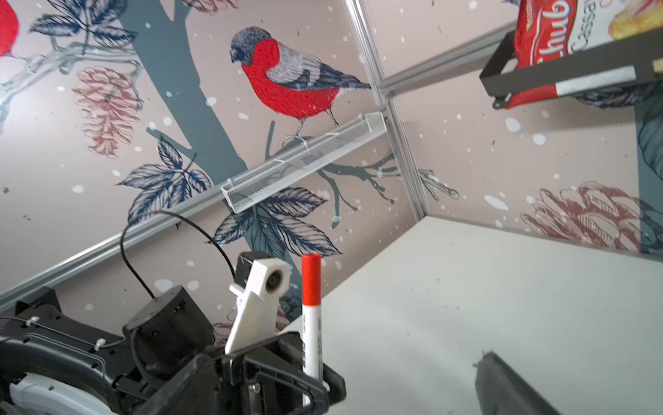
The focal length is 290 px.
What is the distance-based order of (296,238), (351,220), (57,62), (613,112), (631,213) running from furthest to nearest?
(351,220)
(296,238)
(57,62)
(631,213)
(613,112)

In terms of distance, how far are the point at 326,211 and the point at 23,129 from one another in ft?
2.11

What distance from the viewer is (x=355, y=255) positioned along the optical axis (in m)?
0.91

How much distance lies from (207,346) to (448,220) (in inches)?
28.88

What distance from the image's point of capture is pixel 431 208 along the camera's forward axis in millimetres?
961

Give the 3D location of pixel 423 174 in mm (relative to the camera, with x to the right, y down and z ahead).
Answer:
(299, -100, 920)

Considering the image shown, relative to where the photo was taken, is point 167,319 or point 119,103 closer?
point 167,319

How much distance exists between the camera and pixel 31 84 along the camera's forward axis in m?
0.56

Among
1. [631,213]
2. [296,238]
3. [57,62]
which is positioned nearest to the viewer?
[631,213]

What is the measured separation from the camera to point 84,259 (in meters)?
0.60

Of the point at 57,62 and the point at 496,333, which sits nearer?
the point at 496,333

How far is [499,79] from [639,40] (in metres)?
0.16

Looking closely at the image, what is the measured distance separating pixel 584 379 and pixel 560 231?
350 mm

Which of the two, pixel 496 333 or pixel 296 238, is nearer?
pixel 496 333

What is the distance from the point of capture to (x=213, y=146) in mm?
706

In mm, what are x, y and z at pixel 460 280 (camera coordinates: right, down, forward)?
(286, 149, 626)

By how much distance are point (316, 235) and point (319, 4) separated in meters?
0.60

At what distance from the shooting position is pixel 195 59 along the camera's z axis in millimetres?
670

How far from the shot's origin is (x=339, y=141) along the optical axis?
77.5cm

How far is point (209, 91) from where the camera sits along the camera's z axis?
0.69 metres

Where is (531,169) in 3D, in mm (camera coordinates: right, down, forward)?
(451, -81, 626)

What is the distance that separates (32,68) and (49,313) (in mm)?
445

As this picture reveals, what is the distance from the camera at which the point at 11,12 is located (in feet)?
1.77
